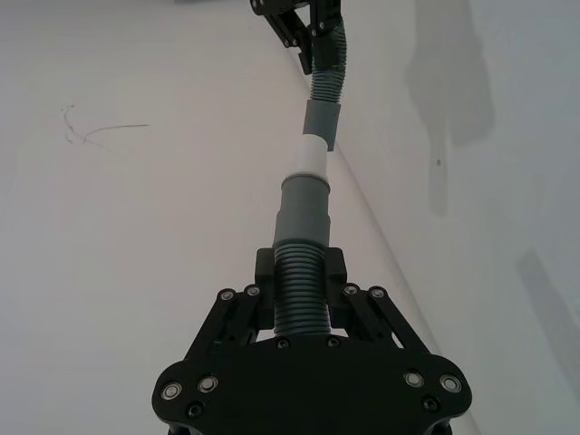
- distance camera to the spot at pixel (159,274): 50.8 centimeters.
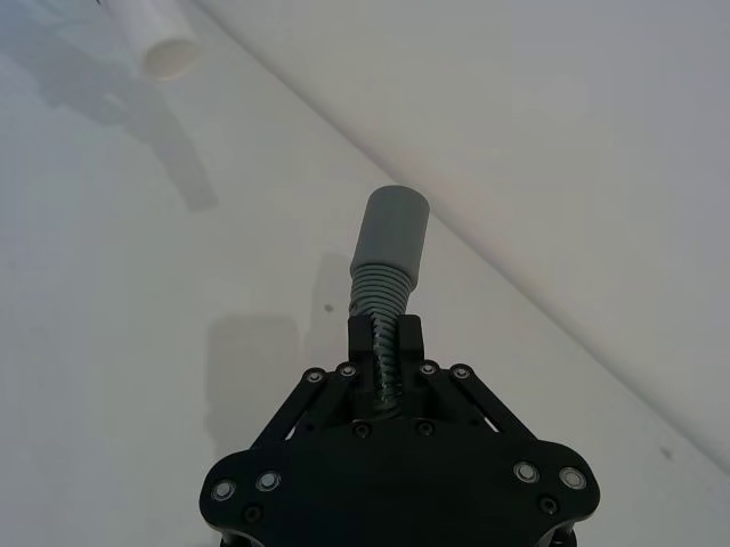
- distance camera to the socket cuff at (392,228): 17.4 centimeters.
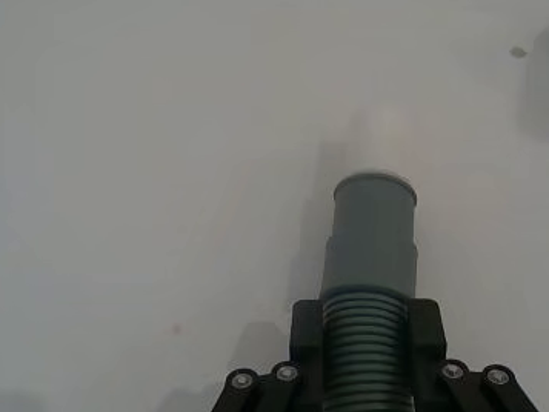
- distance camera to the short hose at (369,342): 15.0 centimeters.
